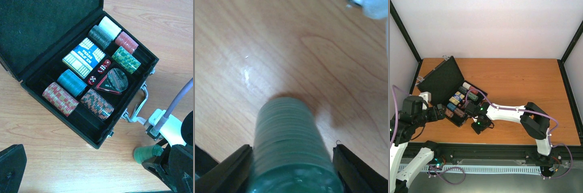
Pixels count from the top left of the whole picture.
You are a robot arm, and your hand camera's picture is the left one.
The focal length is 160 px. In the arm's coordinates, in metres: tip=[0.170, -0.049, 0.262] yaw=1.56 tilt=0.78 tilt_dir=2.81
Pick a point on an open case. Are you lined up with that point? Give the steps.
Open case: pixel (29, 32)
Going straight down, the gripper lands at: (61, 147)
Offset right in the image ~ -0.076 m
Offset up in the image ~ 0.192 m
Image right, in the arm's axes = (cos(yaw), sin(yaw)) = (cos(1.56), sin(1.56)) = (0.011, 1.000)
Image up, in the arm's axes = (-sin(yaw), cos(yaw)) = (-1.000, 0.011)
Move = offset right * image right + offset up * image up = -0.076 * (0.011, 1.000) + 0.192 * (-1.000, 0.011) = (-0.193, -0.074) m
Goal = tip + move = (0.170, -0.049) + (-0.193, -0.074) = (-0.023, -0.123) m
Distance to move = sqrt((-0.193)**2 + (-0.074)**2) = 0.207 m
Lined up (within 0.02 m)? 0.207 >= 0.02, so no
